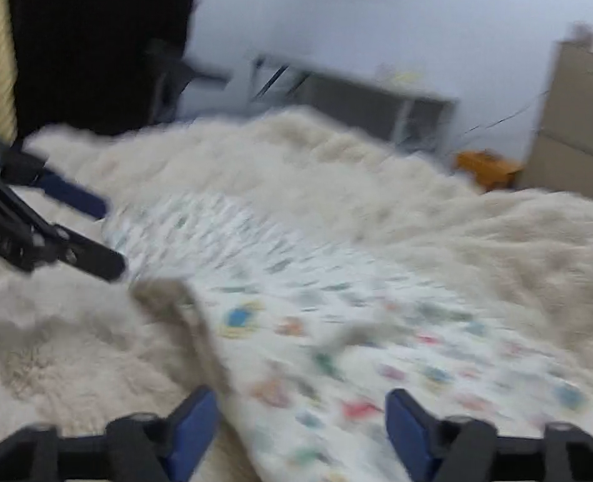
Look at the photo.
Range to the point at (x=382, y=1)? Reply in plain English. The depth is 217 cm.
in the picture how much farther away the point at (x=243, y=105) is than the point at (x=187, y=15)
Reply in plain English. The point at (x=243, y=105) is 37 cm farther back.
For the point at (x=413, y=135) and the point at (x=535, y=89), how much farther from the camera is the first? Reply in plain English. The point at (x=413, y=135) is 27 cm farther back.
From the camera, how far is the point at (x=175, y=32)? Reply in plain English. That's 211 cm.
What depth would a depth sensor at the camera report for the point at (x=435, y=135)? Reply in plain English. I'd say 210 cm.
